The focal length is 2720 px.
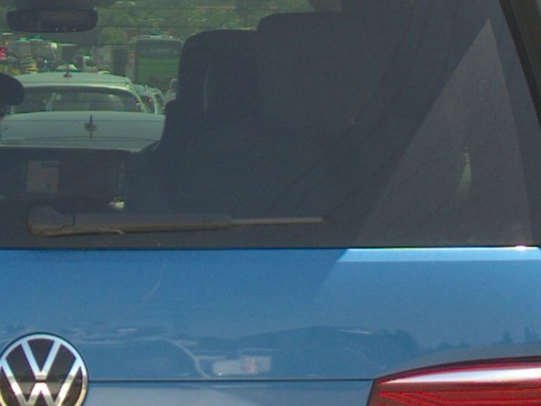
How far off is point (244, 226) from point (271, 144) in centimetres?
15

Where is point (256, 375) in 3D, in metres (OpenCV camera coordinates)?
(-0.02, 0.24, 3.81)

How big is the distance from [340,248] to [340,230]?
0.13 m

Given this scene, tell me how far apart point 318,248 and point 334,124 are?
0.65 ft

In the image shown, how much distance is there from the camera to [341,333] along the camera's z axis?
3.82 m

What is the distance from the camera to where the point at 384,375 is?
3815mm

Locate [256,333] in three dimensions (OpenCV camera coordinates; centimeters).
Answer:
(-2, 18, 382)

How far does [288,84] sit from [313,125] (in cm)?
11

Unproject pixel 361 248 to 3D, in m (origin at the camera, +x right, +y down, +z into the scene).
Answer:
(0.13, 0.06, 3.82)

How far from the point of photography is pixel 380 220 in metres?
3.90

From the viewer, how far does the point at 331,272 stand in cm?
382

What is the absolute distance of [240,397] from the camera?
376cm

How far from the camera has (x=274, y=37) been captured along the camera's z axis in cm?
385

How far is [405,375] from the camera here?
12.5 ft

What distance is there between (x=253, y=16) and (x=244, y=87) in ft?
0.73

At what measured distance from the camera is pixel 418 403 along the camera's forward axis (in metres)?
3.81

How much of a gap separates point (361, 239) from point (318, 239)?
0.21 ft

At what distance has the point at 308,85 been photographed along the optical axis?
4.04 m
